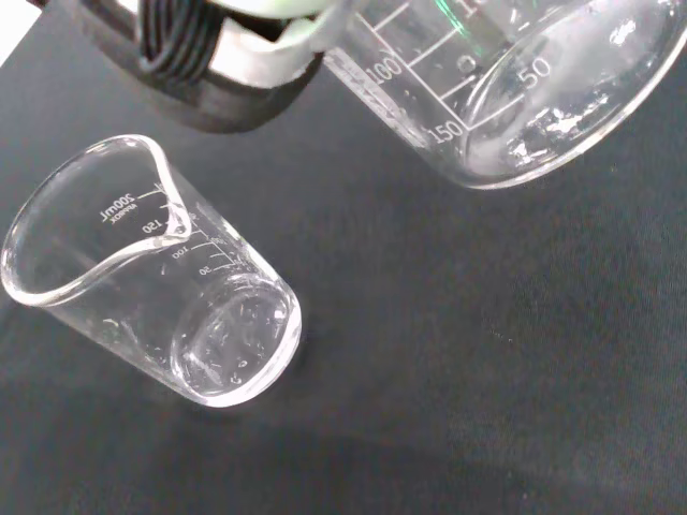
(1) depth of the spot at pixel (x=240, y=193)
Solution: About 35.0 cm.
(2) What depth would a depth sensor at the camera report for the spot at pixel (x=263, y=312)?
Solution: About 26.3 cm.
(3) What depth does the camera see the spot at pixel (x=604, y=420) at?
Solution: About 20.7 cm.
(4) What's the z-distance of the spot at pixel (x=637, y=199) from the camera?
Solution: About 24.7 cm.
(5) Tell me how far into the scene the spot at pixel (x=425, y=428) sits, measured from the camera.
Solution: About 23.0 cm.
(6) Measure the spot at pixel (x=263, y=312) to the spot at pixel (x=425, y=428), straight line.
Solution: About 7.9 cm.
(7) How far is the spot at pixel (x=289, y=234) from where the picture was taken?
Solution: About 31.6 cm.
